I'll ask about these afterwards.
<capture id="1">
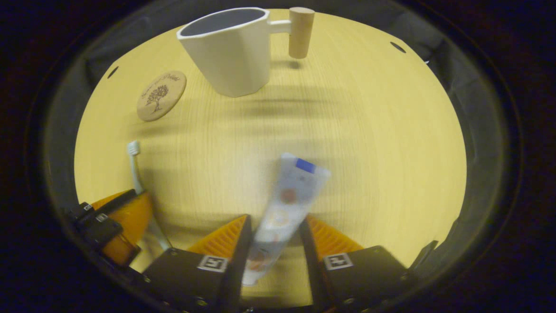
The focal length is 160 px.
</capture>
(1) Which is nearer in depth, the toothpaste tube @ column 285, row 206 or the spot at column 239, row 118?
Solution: toothpaste tube @ column 285, row 206
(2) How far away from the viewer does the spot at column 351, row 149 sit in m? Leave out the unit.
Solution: 0.165
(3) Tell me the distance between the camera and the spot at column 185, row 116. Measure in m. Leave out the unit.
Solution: 0.164
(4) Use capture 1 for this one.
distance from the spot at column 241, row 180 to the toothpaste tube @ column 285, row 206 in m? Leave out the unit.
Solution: 0.056
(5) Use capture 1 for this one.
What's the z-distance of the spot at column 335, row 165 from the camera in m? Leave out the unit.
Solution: 0.161
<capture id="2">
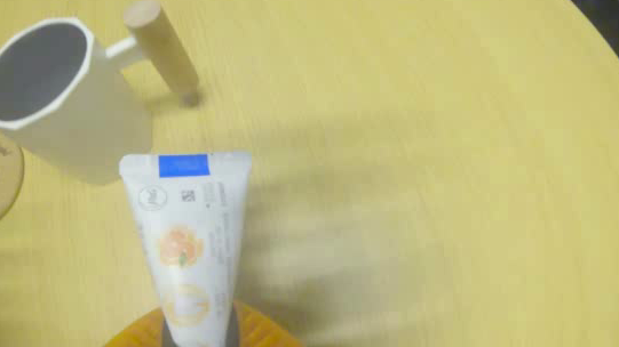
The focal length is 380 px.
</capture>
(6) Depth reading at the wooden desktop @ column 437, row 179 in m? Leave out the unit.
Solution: 0.242
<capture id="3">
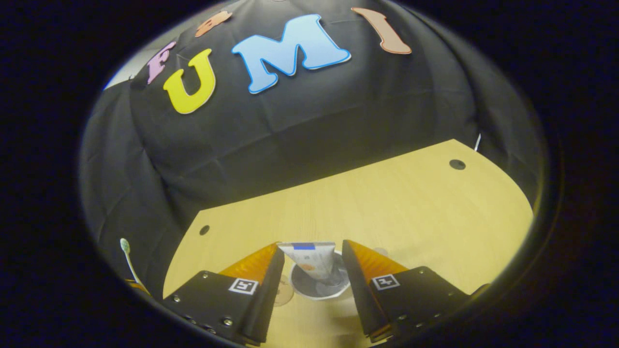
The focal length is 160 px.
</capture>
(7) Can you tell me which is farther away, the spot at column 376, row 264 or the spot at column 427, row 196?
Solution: spot at column 427, row 196
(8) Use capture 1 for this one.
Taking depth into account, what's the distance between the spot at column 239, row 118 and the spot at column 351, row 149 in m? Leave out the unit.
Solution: 0.131
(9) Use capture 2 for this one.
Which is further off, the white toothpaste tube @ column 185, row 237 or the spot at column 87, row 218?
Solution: spot at column 87, row 218
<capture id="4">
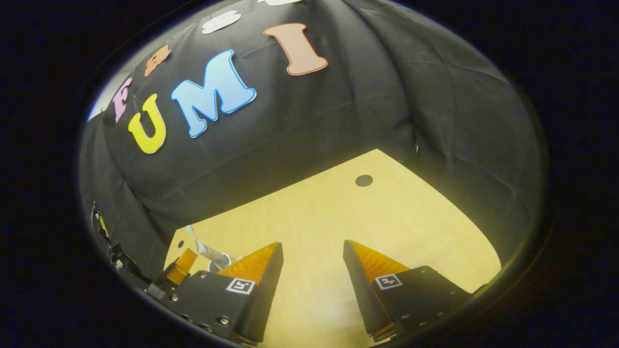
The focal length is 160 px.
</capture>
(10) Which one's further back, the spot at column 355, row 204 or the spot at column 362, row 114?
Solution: spot at column 362, row 114
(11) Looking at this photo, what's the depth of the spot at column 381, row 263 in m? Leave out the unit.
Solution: 0.094
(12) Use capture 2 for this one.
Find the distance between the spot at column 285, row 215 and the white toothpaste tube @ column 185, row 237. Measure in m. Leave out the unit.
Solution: 0.127
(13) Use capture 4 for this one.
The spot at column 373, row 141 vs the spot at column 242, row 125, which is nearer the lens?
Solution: spot at column 242, row 125
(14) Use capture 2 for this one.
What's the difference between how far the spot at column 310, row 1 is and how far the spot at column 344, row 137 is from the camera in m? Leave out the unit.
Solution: 0.039
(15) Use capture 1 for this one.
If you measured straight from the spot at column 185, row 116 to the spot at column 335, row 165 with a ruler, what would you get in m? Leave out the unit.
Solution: 0.188
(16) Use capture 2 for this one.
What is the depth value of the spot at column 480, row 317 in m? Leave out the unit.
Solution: 0.213
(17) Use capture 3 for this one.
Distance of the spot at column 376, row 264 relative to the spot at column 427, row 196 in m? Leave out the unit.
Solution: 0.318
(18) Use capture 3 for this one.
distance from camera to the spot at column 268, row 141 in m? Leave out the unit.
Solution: 0.574
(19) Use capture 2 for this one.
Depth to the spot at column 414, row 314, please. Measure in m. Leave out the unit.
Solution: 0.211
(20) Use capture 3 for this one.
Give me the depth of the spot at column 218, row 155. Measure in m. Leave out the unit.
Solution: 0.645
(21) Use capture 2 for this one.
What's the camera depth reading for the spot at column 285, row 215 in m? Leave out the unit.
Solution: 0.224
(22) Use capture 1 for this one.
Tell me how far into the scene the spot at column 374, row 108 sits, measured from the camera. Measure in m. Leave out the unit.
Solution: 0.175
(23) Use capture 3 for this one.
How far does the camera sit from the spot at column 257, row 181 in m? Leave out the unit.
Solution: 0.703
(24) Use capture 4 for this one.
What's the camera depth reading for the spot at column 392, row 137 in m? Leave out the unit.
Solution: 0.596
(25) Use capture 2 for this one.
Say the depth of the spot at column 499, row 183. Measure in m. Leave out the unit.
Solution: 0.243
